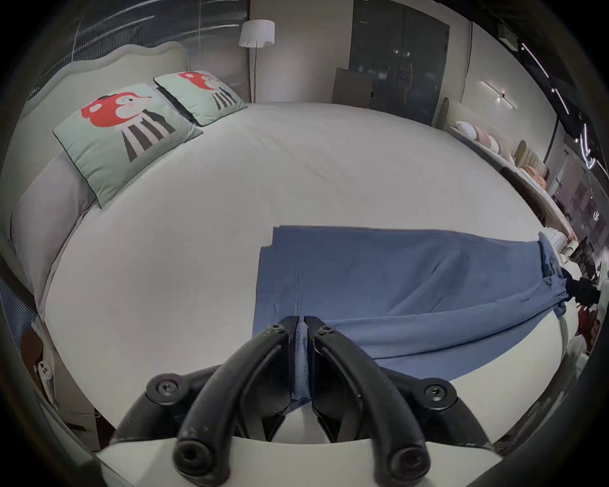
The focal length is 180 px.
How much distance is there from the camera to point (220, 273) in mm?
161

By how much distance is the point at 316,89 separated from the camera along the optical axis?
185.9cm

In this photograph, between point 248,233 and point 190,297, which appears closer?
point 190,297

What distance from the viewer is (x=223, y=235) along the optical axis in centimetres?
19.1

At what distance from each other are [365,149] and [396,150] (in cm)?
10.1

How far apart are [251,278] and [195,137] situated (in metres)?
0.582

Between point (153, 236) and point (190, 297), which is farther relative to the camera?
point (153, 236)

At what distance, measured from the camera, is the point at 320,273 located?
15.9 cm

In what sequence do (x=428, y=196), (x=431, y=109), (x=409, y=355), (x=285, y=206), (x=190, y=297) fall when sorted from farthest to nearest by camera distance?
1. (x=431, y=109)
2. (x=428, y=196)
3. (x=285, y=206)
4. (x=190, y=297)
5. (x=409, y=355)

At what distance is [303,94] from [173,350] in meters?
2.803

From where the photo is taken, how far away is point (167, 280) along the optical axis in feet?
0.497

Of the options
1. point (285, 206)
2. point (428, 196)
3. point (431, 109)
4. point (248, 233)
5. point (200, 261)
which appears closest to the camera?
point (200, 261)

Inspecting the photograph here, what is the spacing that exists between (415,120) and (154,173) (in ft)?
10.626

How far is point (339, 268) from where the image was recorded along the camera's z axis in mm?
162

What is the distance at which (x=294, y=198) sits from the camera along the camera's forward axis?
231 mm

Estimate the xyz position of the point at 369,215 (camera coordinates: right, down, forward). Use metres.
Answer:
(0.079, -0.034, 0.213)

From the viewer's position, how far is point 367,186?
258mm

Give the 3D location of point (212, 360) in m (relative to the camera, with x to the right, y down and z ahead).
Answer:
(-0.073, 0.093, 0.111)

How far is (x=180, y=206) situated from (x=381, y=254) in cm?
27.6

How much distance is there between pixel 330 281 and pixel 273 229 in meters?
0.086

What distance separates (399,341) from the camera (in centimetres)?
11.7

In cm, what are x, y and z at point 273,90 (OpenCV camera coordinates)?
(-43.9, -210.0, 186.8)

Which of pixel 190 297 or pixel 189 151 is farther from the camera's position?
pixel 189 151
